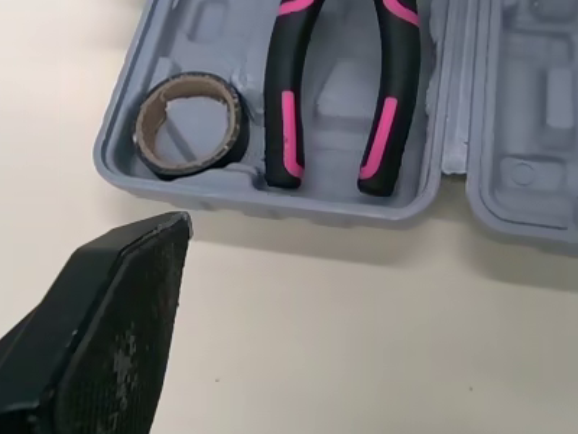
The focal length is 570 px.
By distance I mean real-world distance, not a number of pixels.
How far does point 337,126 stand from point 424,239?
51mm

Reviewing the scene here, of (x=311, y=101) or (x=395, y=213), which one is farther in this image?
(x=311, y=101)

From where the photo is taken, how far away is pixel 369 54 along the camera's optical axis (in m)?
0.214

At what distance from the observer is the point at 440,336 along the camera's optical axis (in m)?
0.179

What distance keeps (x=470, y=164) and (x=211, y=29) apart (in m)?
0.120

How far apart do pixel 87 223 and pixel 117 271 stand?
0.508 ft

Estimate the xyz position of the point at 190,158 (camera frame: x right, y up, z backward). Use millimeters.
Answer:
(-35, 21, -205)

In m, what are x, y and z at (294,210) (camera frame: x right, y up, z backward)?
(0.002, 0.002, -0.182)

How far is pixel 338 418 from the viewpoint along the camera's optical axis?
17.8cm

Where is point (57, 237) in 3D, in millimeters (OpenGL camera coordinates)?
(-85, -7, -219)

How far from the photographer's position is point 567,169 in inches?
7.26

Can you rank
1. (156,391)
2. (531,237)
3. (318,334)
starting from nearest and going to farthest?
(156,391), (531,237), (318,334)

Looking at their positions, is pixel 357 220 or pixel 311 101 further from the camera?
pixel 311 101

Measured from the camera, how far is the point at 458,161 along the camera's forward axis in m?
0.176

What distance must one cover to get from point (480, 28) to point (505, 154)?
45 mm

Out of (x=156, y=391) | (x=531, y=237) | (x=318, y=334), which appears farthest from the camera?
(x=318, y=334)

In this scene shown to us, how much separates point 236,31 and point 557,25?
0.407 feet

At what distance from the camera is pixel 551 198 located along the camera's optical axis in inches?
7.12

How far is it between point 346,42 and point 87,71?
0.363 ft

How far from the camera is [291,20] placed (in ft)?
0.609

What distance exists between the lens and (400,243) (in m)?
0.192

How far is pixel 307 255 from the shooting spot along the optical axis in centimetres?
19.7

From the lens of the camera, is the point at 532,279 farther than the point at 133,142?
No
